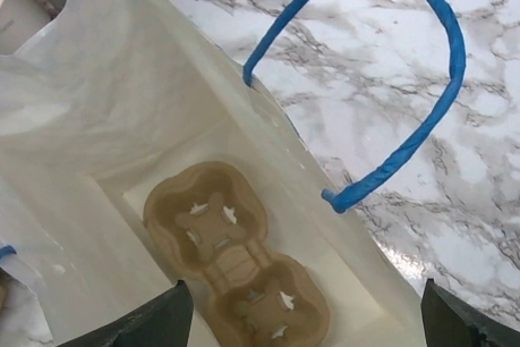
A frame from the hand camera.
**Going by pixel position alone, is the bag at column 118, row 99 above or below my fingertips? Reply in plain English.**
The bag at column 118, row 99 appears above the fingertips in the 2D image.

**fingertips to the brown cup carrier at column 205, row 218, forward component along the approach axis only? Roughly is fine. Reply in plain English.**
The fingertips would draw level with the brown cup carrier at column 205, row 218 after a forward move of 238 mm.

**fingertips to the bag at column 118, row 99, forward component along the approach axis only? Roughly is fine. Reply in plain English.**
The fingertips would draw level with the bag at column 118, row 99 after a forward move of 185 mm.

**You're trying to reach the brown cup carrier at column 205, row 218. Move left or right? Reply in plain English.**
The lateral correction needed for the brown cup carrier at column 205, row 218 is to the left.

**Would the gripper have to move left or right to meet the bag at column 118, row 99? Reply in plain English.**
From the hand's current position, the bag at column 118, row 99 is to the left.

